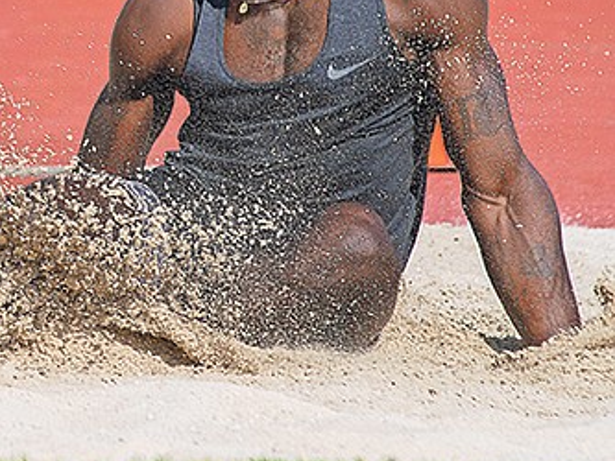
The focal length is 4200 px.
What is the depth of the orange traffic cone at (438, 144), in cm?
1394.5
